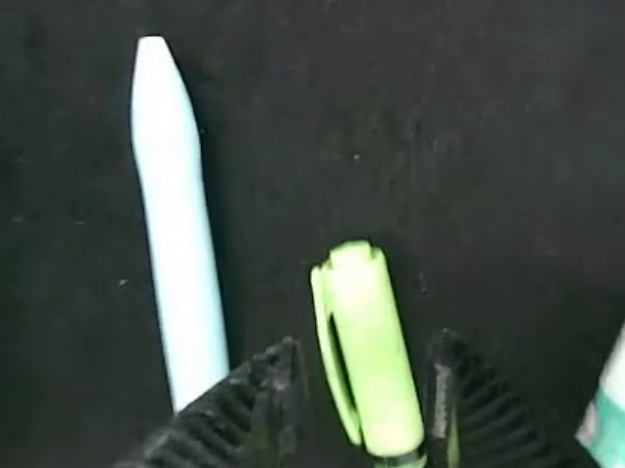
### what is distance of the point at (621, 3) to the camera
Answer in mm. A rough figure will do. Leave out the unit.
130

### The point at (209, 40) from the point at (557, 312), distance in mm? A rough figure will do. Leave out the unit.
89

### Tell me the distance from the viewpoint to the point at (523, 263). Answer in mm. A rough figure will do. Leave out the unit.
141

